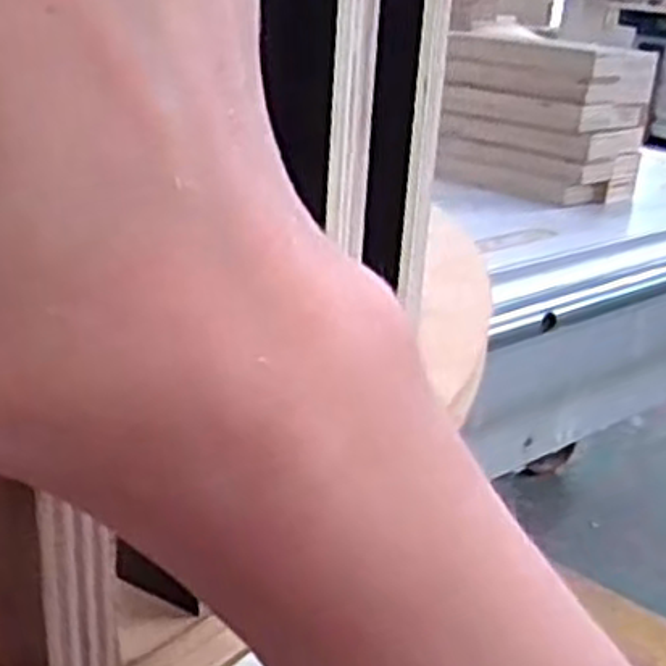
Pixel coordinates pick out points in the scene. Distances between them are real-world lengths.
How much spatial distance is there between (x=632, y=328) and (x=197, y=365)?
671 millimetres

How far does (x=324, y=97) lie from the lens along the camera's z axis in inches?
8.93

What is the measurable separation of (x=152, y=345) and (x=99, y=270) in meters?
0.01

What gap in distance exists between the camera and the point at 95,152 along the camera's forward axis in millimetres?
110

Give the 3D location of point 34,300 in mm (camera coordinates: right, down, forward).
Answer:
(-32, -3, 110)

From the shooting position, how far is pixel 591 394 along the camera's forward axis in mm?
762

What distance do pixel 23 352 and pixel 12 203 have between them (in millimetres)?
18

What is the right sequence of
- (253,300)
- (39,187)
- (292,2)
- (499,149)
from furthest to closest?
(499,149)
(292,2)
(253,300)
(39,187)

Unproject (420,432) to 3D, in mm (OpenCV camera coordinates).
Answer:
(13, 15, 155)

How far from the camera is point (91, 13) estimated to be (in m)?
0.11

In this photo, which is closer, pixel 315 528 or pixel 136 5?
pixel 136 5

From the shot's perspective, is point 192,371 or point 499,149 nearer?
point 192,371

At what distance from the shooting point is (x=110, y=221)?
113 mm

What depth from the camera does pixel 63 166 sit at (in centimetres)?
10.7

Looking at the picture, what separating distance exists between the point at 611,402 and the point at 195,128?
717 millimetres

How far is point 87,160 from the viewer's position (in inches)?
4.30

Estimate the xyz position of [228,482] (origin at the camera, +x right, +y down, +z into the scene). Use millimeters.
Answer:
(-14, 19, 130)

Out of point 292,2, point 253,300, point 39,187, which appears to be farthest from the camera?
point 292,2

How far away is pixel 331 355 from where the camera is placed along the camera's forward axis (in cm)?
14.3

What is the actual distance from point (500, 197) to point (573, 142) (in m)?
0.07

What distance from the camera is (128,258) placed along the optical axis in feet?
0.38
